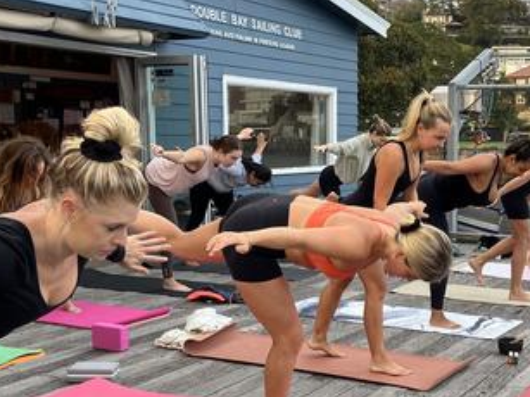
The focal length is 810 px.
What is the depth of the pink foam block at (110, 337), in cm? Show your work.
Edges: (91, 337), (129, 337)
Actual size ≈ 24.8 cm
Size in pixels = 129 − 91 = 38 px
Distance from the camera = focal length × actual size / size in pixels = 810 × 24.8 / 38 = 528.6 cm
